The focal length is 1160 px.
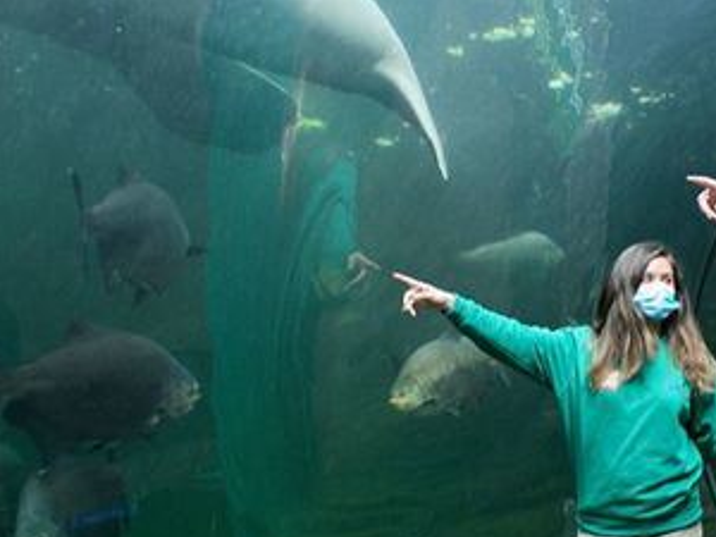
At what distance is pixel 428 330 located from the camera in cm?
854

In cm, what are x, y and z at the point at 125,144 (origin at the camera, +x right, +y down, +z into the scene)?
(-138, -74, 703)

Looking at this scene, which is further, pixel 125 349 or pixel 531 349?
pixel 125 349

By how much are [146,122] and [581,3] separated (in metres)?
3.61

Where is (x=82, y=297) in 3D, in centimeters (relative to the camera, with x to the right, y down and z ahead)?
(-153, 16, 657)

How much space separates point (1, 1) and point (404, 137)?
9.13 feet

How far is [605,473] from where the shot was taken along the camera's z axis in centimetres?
324

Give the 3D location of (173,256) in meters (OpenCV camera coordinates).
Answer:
(-0.88, -0.06, 5.62)

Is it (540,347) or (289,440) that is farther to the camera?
(289,440)

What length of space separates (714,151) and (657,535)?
24.0ft

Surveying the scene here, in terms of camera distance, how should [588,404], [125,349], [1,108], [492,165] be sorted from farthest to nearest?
[492,165], [1,108], [125,349], [588,404]

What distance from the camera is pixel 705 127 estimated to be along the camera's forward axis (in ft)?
32.1

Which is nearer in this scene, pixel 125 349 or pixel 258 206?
pixel 125 349

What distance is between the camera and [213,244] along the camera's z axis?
737 cm

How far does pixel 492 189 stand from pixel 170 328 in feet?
10.1

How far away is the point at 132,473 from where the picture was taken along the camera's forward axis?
251 inches

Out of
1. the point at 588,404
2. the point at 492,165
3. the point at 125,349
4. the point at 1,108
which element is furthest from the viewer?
the point at 492,165

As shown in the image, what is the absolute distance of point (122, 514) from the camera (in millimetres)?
5580

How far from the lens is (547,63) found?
9015 millimetres

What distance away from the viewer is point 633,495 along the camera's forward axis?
322 centimetres

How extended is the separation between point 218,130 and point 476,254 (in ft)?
8.55

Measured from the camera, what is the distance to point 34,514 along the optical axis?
5.40 metres

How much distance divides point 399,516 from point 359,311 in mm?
1763
